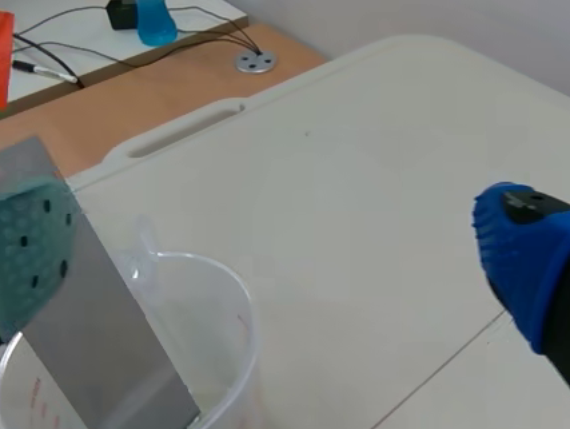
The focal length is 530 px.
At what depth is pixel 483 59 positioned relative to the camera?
47.7 centimetres

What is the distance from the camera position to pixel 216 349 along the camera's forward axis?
292 millimetres

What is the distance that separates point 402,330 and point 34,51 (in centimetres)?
89.5

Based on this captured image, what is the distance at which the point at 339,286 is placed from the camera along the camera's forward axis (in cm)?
31.7

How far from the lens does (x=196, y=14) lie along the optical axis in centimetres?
100.9

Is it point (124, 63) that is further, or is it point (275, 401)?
point (124, 63)

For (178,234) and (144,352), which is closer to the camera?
(144,352)

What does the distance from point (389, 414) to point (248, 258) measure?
0.13 meters

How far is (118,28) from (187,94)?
25.3cm

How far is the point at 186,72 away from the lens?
0.89 metres

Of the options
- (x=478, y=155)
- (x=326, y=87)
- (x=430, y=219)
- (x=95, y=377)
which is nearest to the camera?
(x=95, y=377)

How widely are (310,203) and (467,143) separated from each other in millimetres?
138

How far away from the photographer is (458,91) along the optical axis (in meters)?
0.44

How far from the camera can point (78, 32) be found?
97.9 cm

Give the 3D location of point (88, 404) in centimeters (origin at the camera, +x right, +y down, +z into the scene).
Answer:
(-7.7, 7.5, 21.5)

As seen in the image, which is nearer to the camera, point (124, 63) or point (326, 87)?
point (326, 87)

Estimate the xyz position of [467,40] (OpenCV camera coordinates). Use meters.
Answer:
(0.237, -0.225, 0.650)

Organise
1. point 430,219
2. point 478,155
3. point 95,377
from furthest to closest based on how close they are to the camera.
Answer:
point 478,155
point 430,219
point 95,377

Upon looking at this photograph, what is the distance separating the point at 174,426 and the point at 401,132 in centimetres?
27.3

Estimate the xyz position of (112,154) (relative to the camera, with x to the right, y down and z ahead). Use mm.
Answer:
(-134, -47, 418)

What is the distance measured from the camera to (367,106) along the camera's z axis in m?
0.44

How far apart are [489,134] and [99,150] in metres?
0.56

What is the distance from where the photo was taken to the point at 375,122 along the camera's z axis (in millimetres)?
421
